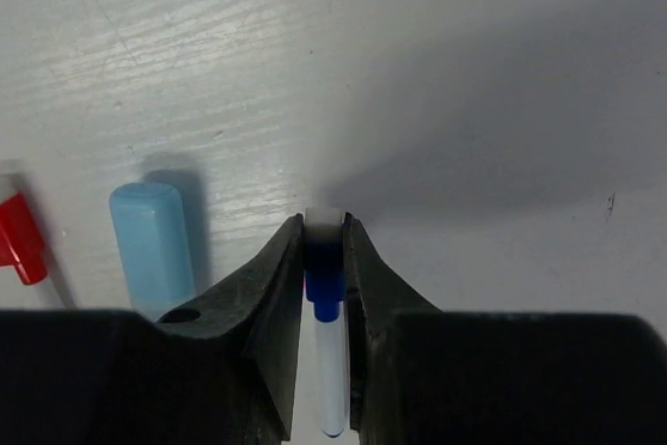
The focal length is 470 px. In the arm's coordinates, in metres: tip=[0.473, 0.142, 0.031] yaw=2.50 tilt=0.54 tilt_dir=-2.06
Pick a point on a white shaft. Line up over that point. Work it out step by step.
White shaft: at (329, 334)
Spot straight below the gripper: (323, 229)
Gap right in the image ≈ 0.001 m
Gap up in the image ≈ -0.043 m
Image right, in the arm's axes = (cos(yaw), sin(yaw)) = (cos(2.50), sin(2.50)) = (-0.801, 0.598)
Image up, in the arm's axes = (-sin(yaw), cos(yaw)) = (-0.598, -0.801)
Move = gap right × image right + gap up × image up = 0.001 × (-0.801, 0.598) + (-0.043) × (-0.598, -0.801) = (0.025, 0.035) m
Target = tip + move = (0.473, 0.142) + (0.025, 0.035) = (0.498, 0.177) m
Distance to move = √(0.025² + 0.035²) = 0.043 m
Lined up before the move (within 0.02 m)? 0.043 ≥ 0.02, so no
